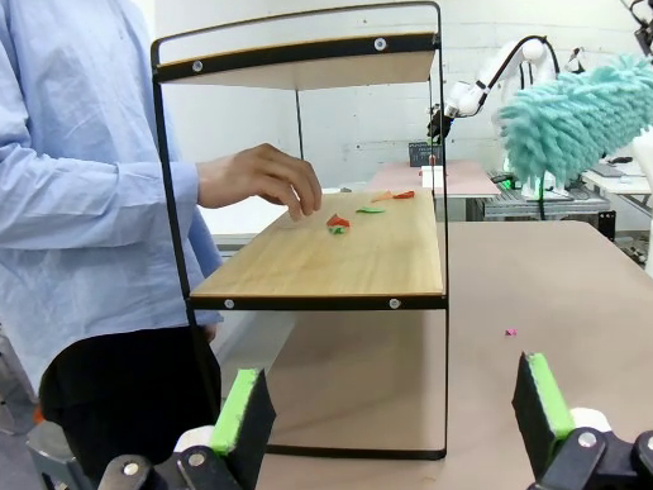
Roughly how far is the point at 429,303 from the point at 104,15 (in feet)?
1.73

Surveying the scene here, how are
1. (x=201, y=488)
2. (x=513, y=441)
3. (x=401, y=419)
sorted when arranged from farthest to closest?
(x=401, y=419), (x=513, y=441), (x=201, y=488)

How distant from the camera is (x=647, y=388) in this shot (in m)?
0.39

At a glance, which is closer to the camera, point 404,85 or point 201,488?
point 201,488

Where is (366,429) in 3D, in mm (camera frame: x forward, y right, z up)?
(413, 36, -177)

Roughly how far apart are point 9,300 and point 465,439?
49.2 cm

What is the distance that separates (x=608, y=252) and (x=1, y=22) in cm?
103.1

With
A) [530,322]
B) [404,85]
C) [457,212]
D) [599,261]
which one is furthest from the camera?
[404,85]

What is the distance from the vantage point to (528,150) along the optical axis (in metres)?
0.36

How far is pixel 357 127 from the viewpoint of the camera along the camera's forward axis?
3495 mm

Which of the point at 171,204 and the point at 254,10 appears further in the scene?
the point at 254,10

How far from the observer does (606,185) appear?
5.797ft

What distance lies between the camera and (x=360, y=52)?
0.27 meters

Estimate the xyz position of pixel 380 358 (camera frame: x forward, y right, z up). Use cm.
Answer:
(53.6, 6.4, -13.8)

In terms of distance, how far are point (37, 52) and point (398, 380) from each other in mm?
530

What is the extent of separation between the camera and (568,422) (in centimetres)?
9.6

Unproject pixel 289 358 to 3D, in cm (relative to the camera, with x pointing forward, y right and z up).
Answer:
(56.0, -4.8, -14.2)

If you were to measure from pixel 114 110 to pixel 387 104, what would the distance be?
3.15m

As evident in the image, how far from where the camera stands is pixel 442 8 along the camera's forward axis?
10.270ft

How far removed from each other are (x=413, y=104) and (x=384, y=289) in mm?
3302

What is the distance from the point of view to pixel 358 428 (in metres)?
0.42

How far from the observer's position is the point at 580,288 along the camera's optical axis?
65.2 centimetres
